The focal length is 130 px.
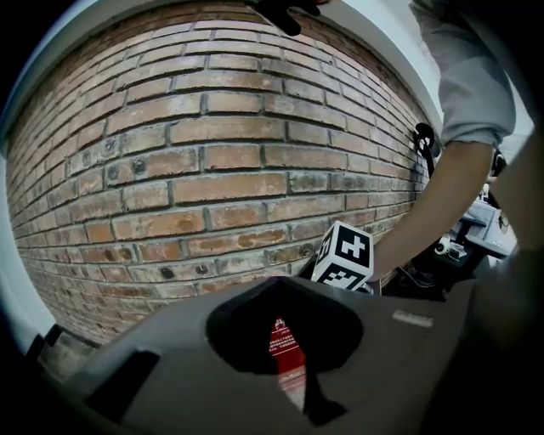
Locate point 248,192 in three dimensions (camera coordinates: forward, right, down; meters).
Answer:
(0.259, -0.052, -0.049)

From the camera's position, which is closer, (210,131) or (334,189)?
(210,131)

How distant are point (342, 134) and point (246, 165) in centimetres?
27.9

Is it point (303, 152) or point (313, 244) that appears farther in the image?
point (313, 244)

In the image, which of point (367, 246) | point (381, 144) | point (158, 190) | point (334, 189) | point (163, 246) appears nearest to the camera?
point (367, 246)

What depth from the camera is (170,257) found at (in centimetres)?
23.3

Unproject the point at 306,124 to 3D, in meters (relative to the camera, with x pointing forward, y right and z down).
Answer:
(0.260, 0.077, -0.217)

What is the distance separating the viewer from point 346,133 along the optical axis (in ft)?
0.982

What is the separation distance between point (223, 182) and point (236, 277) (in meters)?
0.228

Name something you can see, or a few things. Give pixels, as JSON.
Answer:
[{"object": "box", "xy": [285, 348]}]

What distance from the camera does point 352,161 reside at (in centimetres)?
32.6

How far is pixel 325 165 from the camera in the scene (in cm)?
30.0

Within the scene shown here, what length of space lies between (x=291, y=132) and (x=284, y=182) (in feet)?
0.376

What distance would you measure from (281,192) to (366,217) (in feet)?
1.120

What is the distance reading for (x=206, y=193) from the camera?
23.2cm

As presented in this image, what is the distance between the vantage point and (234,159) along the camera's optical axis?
234 mm

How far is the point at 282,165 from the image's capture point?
0.876ft

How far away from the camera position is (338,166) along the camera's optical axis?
31.3 cm
